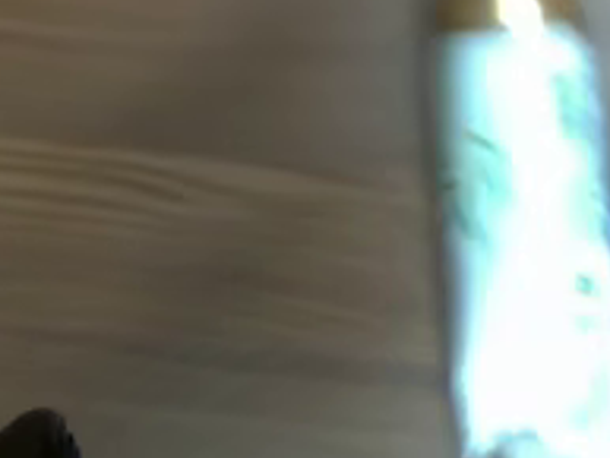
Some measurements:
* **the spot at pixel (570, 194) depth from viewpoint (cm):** 31.8
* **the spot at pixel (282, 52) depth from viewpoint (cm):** 37.0
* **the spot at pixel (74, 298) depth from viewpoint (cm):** 39.4
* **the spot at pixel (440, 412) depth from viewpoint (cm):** 38.5
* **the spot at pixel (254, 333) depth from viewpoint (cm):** 38.8
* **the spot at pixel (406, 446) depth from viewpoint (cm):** 38.9
